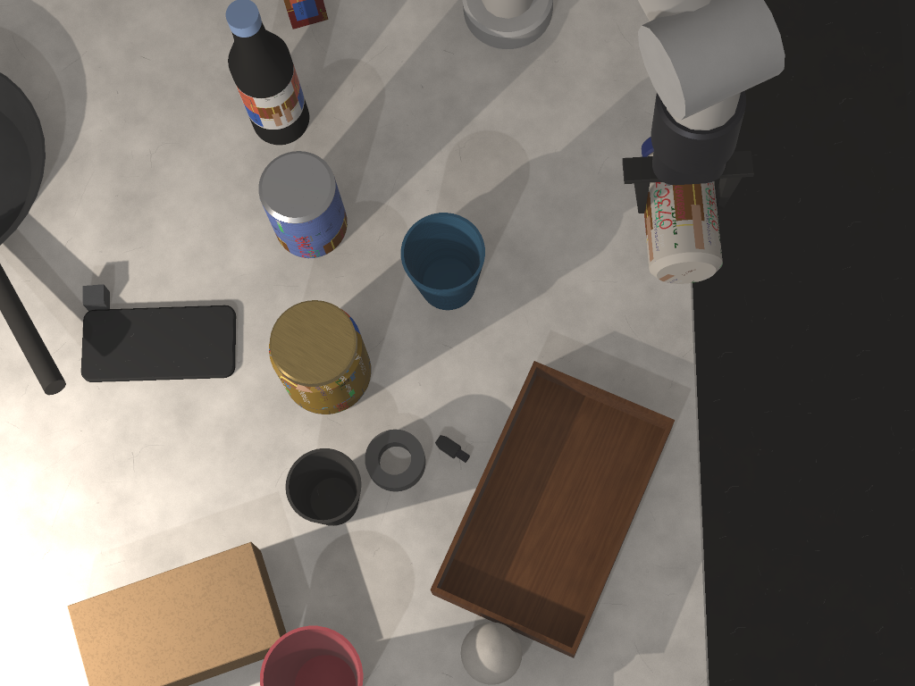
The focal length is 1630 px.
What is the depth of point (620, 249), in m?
1.632
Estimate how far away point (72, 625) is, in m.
1.497
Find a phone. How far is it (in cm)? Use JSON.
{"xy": [158, 344], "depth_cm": 161.8}
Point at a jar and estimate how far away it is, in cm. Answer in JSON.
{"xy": [682, 230], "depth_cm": 135.5}
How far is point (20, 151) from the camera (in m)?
1.688
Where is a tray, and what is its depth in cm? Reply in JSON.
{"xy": [552, 508], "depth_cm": 155.9}
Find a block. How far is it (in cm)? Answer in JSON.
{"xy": [96, 297], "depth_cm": 161.8}
